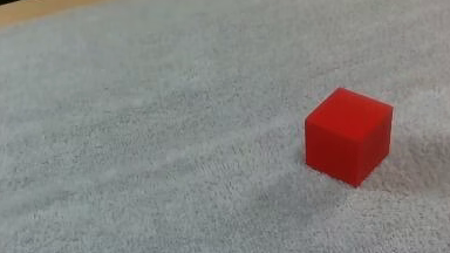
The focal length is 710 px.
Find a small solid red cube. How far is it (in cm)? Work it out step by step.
Location: (349, 129)
Edge pixels: (306, 121), (388, 151)
Size in the image = √((388 − 306)² + (151 − 121)²) = 87 px
Real size ≈ 5.5 cm
Depth = focal length × real size / size in the image = 710 × 5.5 / 87 = 44.9 cm
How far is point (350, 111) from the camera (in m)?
0.423
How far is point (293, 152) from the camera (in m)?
0.457
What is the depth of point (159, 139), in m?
0.482
